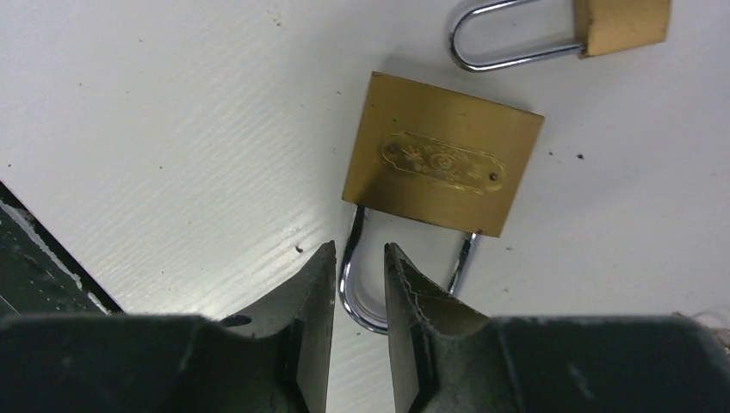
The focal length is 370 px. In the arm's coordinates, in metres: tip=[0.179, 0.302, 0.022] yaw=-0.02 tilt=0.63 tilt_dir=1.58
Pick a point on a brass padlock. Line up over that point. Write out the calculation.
Brass padlock: at (444, 142)
Spot straight below the gripper: (360, 236)
Offset right in the image: about 0.031 m
Offset up in the image: about 0.043 m
Image right, in the arm's axes = (cos(yaw), sin(yaw)) = (cos(-0.02), sin(-0.02)) = (1.000, -0.020)
Image up, in the arm's axes = (-sin(yaw), cos(yaw)) = (0.020, 1.000)
Move = offset right * image right + offset up * image up = 0.031 * (1.000, -0.020) + 0.043 * (0.020, 1.000) = (0.032, 0.042) m
Goal = tip + move = (0.179, 0.302) + (0.032, 0.042) = (0.211, 0.344) m
Distance to move = sqrt(0.032^2 + 0.042^2) = 0.053 m
Lined up already (within 0.02 m)? 0.053 >= 0.02, so no
